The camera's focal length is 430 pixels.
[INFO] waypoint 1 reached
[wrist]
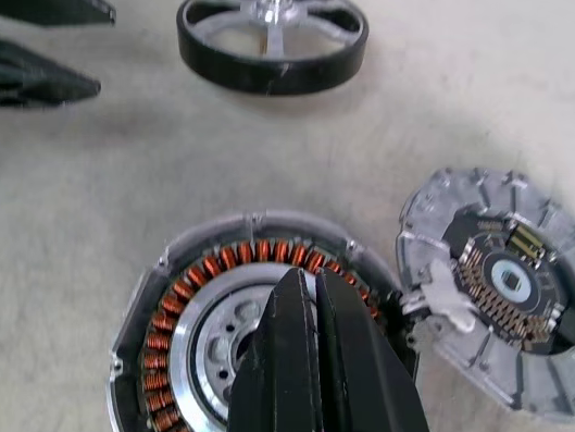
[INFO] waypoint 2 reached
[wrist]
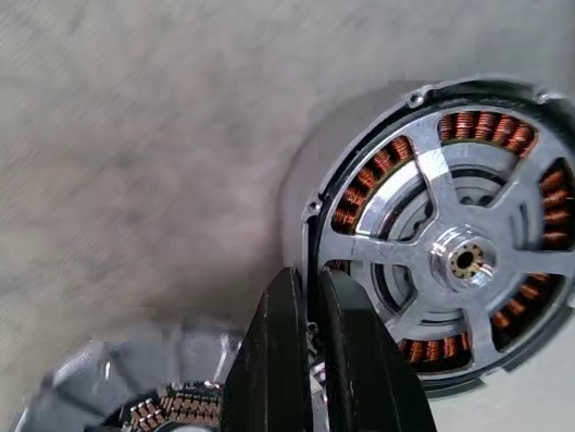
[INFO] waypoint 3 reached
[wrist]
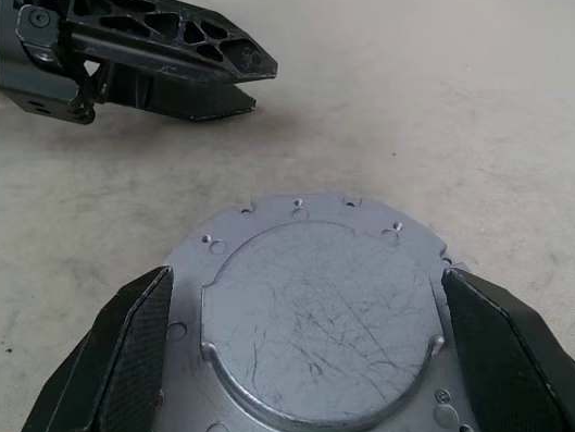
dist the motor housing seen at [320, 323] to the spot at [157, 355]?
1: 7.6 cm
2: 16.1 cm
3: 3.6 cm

3

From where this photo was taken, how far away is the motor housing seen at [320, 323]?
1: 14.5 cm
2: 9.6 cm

2

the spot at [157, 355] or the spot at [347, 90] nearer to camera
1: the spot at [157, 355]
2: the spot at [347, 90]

1

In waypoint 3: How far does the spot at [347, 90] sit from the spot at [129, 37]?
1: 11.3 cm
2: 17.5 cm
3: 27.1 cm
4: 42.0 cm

1

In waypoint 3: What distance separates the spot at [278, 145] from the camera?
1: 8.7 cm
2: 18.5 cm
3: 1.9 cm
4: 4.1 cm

2

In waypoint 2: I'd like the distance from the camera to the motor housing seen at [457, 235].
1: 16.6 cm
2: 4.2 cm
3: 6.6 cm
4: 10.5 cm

4

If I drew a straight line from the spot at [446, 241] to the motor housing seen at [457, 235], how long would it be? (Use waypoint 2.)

0.3 cm

